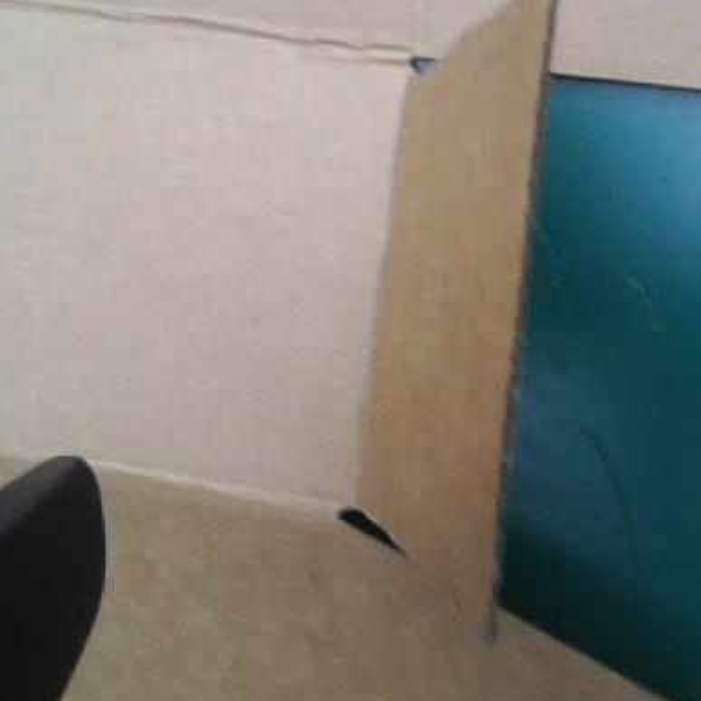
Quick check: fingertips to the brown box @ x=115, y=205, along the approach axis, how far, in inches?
About 4.0 in.
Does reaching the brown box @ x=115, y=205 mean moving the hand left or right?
Left.
